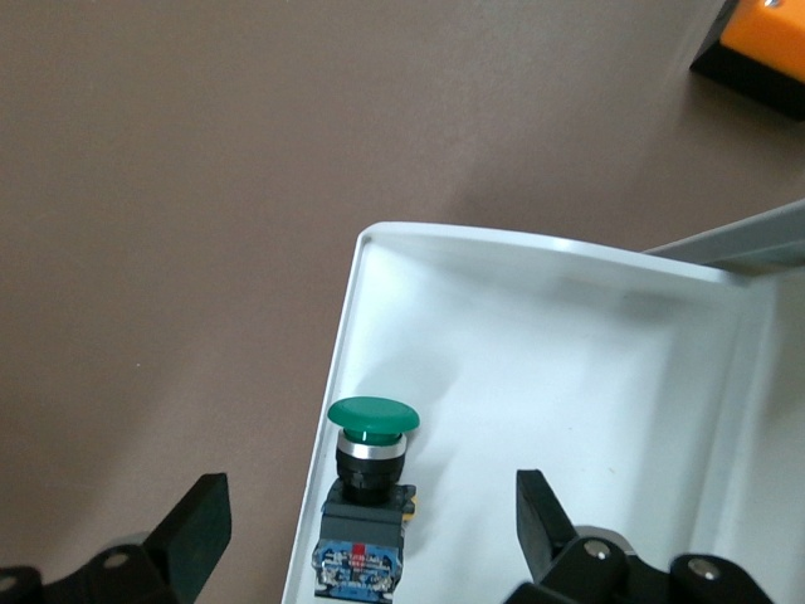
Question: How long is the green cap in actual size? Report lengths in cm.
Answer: Roughly 3.7 cm

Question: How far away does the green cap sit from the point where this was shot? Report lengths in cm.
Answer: Roughly 19.2 cm

